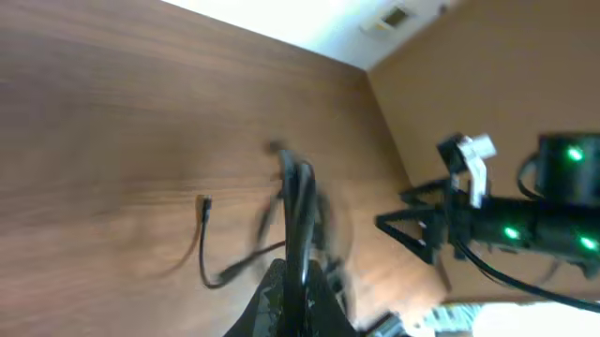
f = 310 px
hey which is further back, point (371, 200) or point (41, 197)
[A] point (41, 197)
[B] point (371, 200)
Answer: [B] point (371, 200)
Can you tell if point (142, 223) is more than 17 cm away from the camera?
[A] Yes
[B] No
Answer: [A] Yes
Compute the depth of point (197, 25) in camera coordinates.
[A] 64.0 cm
[B] 31.8 cm
[C] 128.6 cm
Answer: [A] 64.0 cm
120 cm — is point (456, 271) closer than that to the camera?
[A] Yes
[B] No
Answer: [A] Yes
what depth is point (400, 294) at
[A] 53.5 cm
[B] 105.9 cm
[C] 38.1 cm
[D] 75.3 cm
Answer: [D] 75.3 cm
Tell me the distance from the viewpoint to point (184, 30).
[A] 212.7 cm
[B] 397.9 cm
[C] 60.8 cm
[D] 113.7 cm
Answer: [C] 60.8 cm
